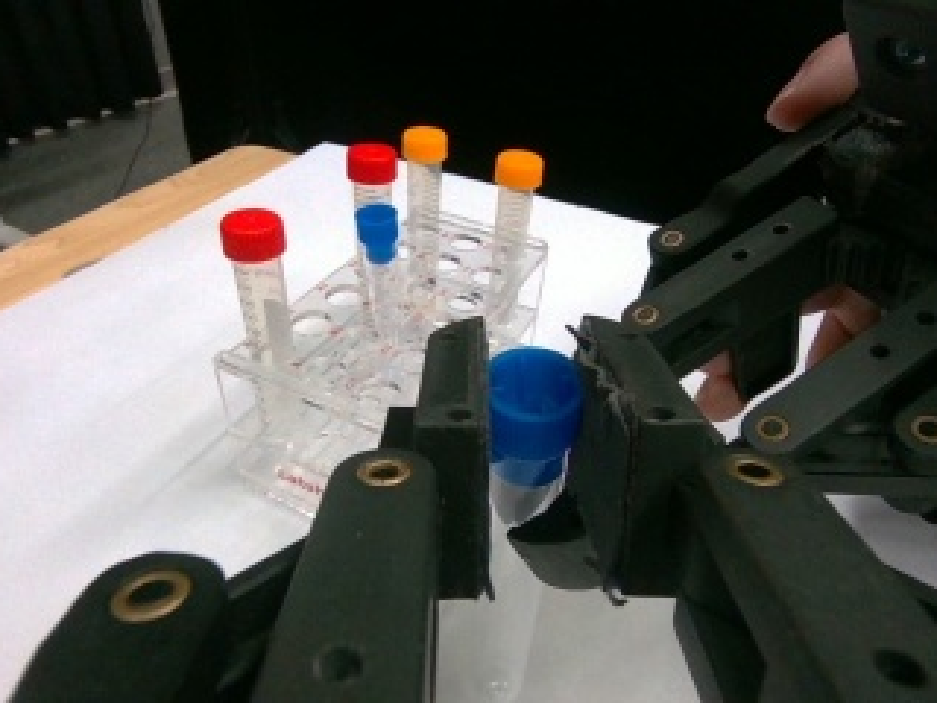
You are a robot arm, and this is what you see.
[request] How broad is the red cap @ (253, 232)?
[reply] around 0.019 metres
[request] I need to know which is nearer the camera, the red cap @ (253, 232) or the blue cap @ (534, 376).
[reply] the blue cap
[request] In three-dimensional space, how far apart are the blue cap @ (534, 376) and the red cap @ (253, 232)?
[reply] around 0.140 metres
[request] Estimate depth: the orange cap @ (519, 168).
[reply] around 0.284 metres
